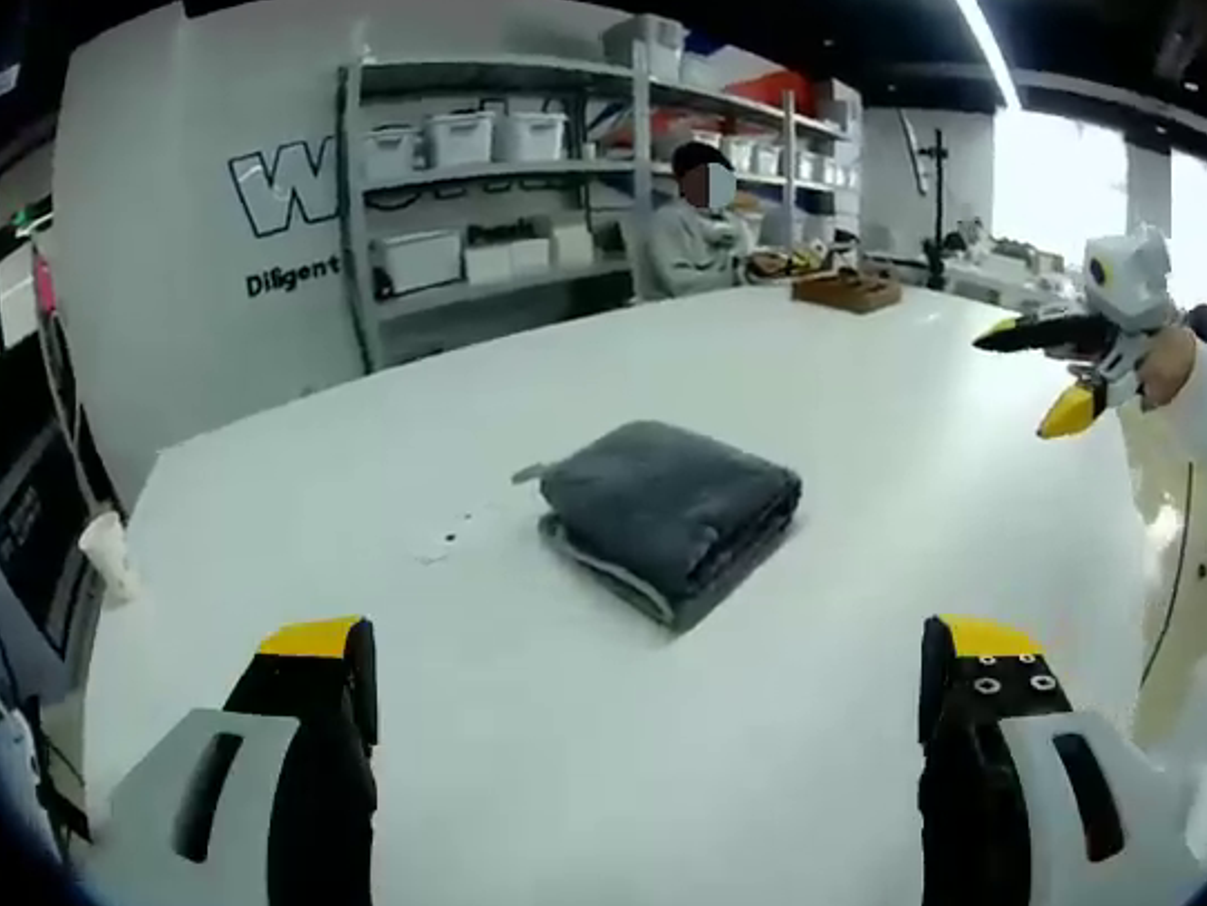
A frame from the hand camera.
[request] Say the depth of the person. [inches] Digits only.
[reply] 65.0
[request] what is distance of the wooden tray to the camera
[inches] Digits only.
[reply] 48.5
[request] How wide must the gripper open to fit around the dark grey towel, in inches? Digits only.
[reply] 7.2
[request] Which is further into the scene, the dark grey towel or the white table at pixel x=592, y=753?
[reply] dark grey towel
